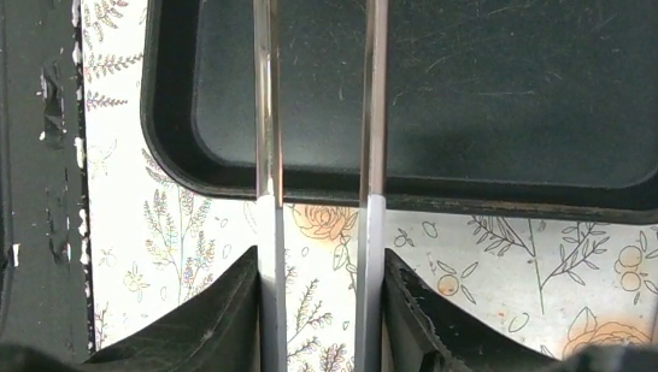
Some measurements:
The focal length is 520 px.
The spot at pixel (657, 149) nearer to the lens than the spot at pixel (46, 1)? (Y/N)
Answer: Y
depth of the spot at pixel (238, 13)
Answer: approximately 24.6 centimeters
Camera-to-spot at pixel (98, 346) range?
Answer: approximately 24.6 centimeters
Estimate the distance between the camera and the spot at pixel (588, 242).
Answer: approximately 22.3 centimeters
